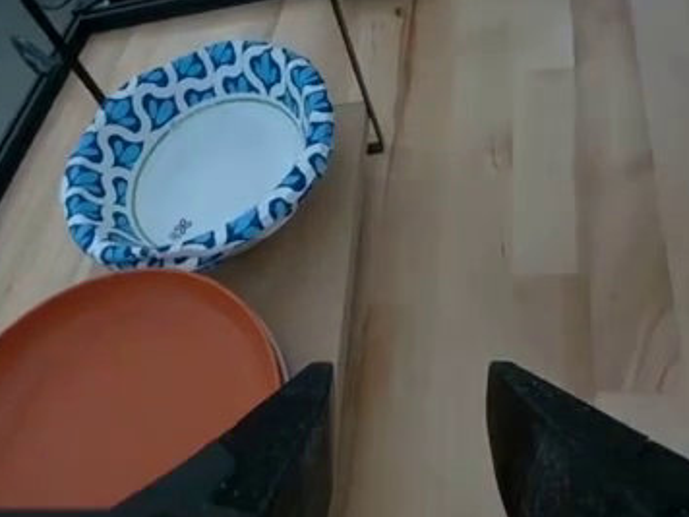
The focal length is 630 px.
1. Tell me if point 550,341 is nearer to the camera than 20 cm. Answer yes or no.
No
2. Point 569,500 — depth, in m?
Looks like 0.071 m.
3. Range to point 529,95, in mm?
489 mm, roughly.
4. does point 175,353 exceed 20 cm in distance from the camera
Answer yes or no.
Yes
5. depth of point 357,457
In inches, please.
Its depth is about 14.2 in.
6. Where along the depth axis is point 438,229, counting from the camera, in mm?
Looks like 439 mm.
